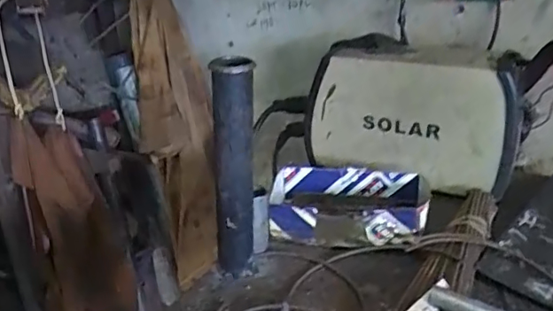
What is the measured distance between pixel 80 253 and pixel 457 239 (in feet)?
2.523

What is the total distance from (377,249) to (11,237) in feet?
2.966

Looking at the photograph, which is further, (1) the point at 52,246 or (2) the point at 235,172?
(1) the point at 52,246

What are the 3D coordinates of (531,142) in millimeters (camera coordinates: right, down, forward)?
(464, -24, 993)

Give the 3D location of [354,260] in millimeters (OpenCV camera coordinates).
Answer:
(112, 150, 774)

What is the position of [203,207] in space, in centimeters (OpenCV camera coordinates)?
(-18.9, 13.5, 139.4)

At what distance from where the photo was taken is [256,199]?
73.5 centimetres

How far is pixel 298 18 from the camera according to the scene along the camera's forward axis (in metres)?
1.127

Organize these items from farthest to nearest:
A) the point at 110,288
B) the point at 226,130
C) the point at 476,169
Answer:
the point at 110,288
the point at 476,169
the point at 226,130

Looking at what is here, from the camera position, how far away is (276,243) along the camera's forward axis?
2.675ft

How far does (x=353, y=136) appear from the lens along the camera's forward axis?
37.23 inches

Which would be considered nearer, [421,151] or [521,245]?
[521,245]

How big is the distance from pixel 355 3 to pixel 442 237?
0.527m

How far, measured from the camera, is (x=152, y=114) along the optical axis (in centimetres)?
112.8

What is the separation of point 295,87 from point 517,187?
53.3 centimetres

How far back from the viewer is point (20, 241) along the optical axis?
1.253 m

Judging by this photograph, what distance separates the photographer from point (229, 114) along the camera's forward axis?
25.57 inches

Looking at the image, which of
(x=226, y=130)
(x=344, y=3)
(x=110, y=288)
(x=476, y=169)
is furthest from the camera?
(x=110, y=288)

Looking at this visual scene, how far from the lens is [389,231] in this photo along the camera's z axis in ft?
2.525

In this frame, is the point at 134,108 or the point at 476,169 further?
the point at 134,108

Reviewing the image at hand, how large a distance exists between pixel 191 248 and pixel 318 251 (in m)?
0.760

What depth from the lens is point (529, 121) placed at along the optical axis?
34.49 inches

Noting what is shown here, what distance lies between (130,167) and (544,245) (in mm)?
940
